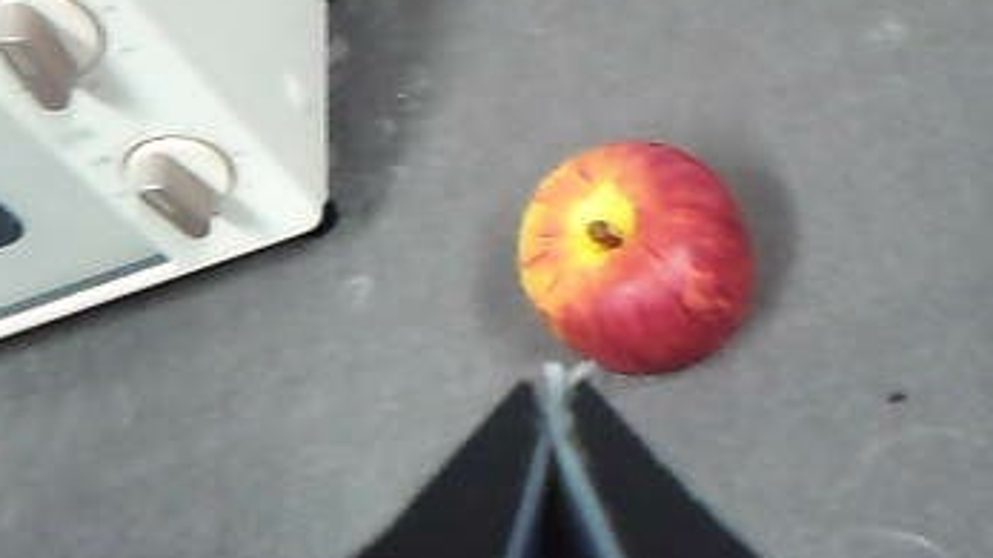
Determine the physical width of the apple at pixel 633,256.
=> 7.6 centimetres
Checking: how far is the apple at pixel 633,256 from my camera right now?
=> 39.1 centimetres
